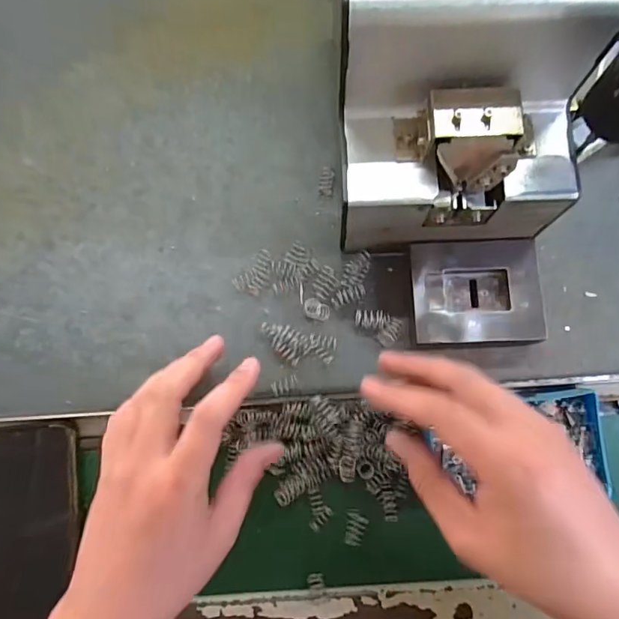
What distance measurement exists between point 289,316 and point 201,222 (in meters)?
0.094

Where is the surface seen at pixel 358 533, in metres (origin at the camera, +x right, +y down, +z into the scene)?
(0.033, 0.151, 0.319)

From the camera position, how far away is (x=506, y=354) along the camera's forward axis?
0.311 metres

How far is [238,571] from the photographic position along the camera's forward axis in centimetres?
31.9

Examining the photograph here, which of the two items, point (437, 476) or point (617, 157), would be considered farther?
point (617, 157)

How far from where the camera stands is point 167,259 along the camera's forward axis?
33.8cm

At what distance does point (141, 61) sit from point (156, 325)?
8.36 inches

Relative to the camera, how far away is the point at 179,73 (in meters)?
0.368

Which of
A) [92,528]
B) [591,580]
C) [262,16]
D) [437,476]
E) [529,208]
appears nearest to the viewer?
[591,580]

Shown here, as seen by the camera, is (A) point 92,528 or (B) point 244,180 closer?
(A) point 92,528

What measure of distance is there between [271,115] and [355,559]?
32.3 centimetres

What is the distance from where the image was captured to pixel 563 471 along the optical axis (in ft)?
0.684

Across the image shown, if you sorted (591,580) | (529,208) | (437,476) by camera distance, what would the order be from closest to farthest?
(591,580) → (437,476) → (529,208)

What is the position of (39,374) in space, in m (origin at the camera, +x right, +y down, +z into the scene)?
(-0.182, 0.044, 0.322)

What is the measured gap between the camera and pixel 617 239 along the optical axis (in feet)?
1.068

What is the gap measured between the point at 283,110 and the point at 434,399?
0.806ft

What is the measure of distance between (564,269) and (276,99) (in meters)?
0.241

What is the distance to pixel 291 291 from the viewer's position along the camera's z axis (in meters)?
0.325

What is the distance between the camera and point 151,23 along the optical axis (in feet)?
1.254

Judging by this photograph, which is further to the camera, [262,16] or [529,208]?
[262,16]

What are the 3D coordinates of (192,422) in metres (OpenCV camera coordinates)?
(-0.061, 0.059, 0.248)

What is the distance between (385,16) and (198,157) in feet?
0.610

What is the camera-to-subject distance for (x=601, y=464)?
0.305 meters
